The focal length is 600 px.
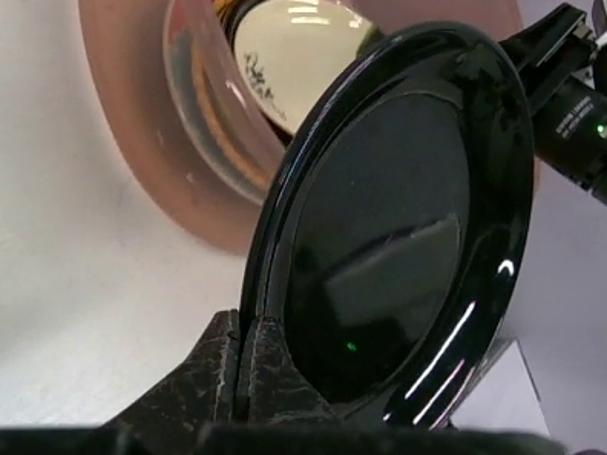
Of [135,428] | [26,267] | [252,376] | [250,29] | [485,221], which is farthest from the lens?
[250,29]

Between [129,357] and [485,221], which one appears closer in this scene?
[485,221]

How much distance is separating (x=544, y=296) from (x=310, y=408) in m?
0.72

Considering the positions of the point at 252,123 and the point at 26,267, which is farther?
the point at 26,267

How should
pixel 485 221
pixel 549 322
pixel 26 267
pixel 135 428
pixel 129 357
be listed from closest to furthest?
pixel 135 428, pixel 485 221, pixel 26 267, pixel 129 357, pixel 549 322

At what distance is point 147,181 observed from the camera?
44.0 centimetres

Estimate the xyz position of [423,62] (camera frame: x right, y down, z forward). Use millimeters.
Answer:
(34, -47, 175)

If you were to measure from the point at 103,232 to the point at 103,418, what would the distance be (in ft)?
0.41

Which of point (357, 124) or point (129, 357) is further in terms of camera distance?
point (129, 357)

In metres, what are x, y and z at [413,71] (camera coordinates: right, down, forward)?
(0.031, -0.044, 0.176)

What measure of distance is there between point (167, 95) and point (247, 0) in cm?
9.5

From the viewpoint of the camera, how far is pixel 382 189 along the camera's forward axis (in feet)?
0.64

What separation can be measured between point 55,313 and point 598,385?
0.65 m

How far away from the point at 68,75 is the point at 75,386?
0.695ft

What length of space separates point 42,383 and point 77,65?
220 mm

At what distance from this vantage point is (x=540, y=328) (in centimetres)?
76.2

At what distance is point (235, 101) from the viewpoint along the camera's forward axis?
0.31m

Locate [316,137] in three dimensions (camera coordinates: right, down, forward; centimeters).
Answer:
(0.3, -2.1, 14.6)

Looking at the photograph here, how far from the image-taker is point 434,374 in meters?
0.24

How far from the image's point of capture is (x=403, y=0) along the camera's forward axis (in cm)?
65.7

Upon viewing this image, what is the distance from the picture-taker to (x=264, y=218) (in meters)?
0.14

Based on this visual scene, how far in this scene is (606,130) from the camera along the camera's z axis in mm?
390

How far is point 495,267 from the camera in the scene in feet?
0.81
